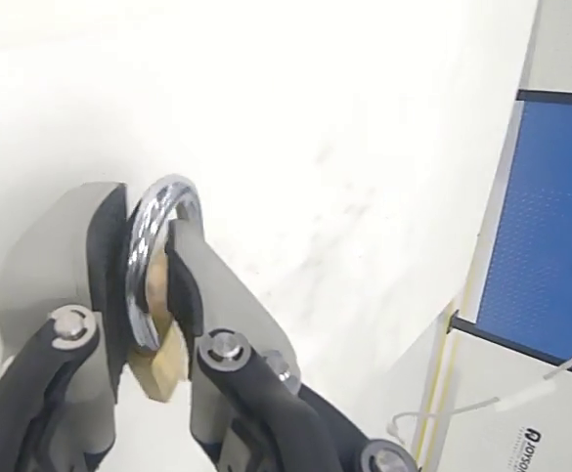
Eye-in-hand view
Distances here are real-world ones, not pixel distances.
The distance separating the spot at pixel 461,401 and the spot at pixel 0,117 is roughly 397 cm.
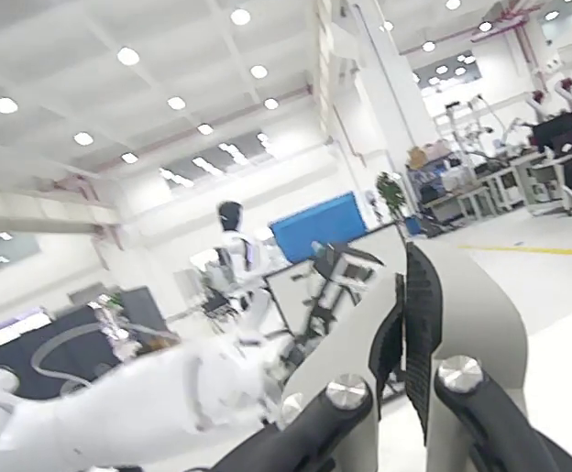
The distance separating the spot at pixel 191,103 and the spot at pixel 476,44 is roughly 413 cm.
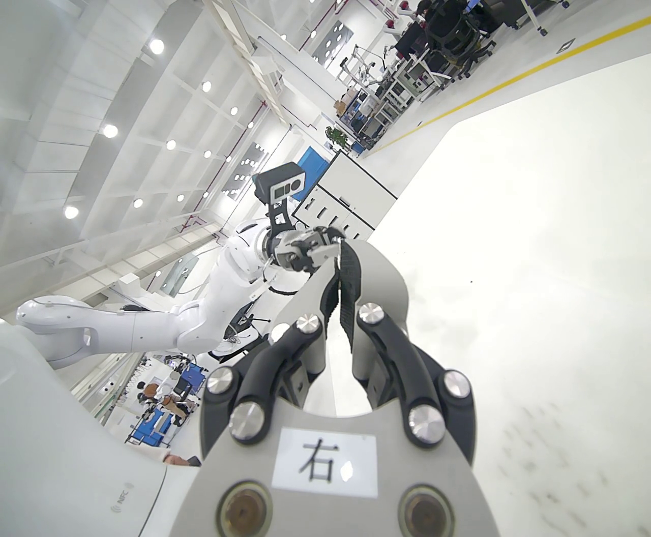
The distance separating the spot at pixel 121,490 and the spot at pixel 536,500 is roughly 45 cm.
